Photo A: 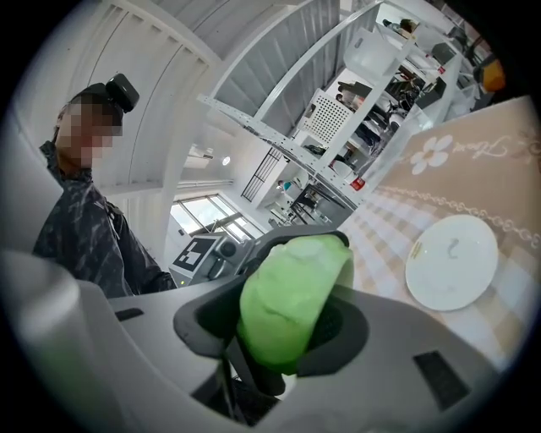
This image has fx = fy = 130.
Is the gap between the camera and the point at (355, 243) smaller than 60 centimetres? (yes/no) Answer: Yes.
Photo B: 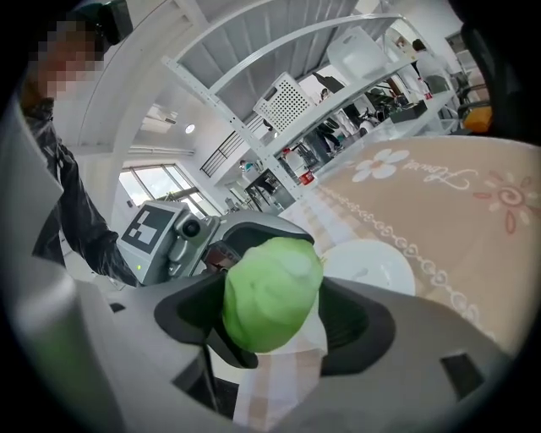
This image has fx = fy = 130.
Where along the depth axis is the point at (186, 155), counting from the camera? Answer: Approx. 570 centimetres.
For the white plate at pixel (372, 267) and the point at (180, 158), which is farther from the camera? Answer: The point at (180, 158).
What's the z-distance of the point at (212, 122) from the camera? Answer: Approx. 496 centimetres.
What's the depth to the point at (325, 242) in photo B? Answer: Approx. 24 centimetres.
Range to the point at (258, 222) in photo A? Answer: Approx. 617 centimetres.
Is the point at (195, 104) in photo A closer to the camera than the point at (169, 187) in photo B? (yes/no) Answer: Yes.
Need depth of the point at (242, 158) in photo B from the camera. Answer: Approx. 584 centimetres.
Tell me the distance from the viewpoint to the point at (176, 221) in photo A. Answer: Approx. 351 centimetres.
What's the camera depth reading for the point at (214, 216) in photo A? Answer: Approx. 526 centimetres.
